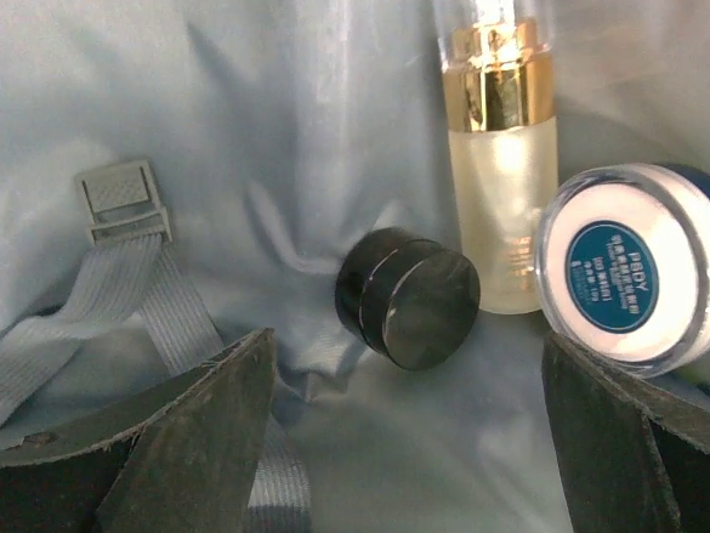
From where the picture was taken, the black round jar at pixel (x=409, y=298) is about 175 mm away.
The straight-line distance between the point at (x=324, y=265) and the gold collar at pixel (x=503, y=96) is 85 mm.
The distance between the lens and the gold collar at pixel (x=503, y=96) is 161 mm.
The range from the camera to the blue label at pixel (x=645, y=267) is 141 mm.
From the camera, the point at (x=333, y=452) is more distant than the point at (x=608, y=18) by 36 mm.
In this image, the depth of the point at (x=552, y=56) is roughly 167 mm.
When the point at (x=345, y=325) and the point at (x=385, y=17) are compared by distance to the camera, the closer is the point at (x=385, y=17).
